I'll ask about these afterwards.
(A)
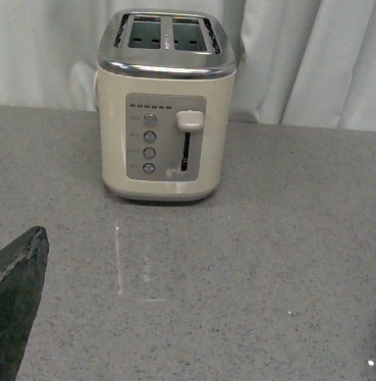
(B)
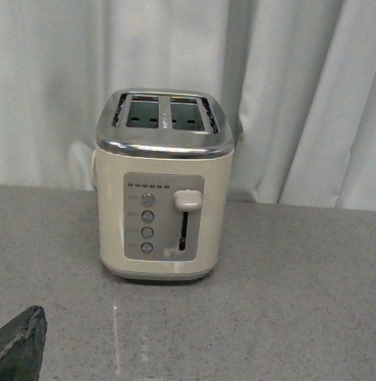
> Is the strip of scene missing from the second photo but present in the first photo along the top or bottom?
Bottom
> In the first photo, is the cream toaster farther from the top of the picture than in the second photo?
No
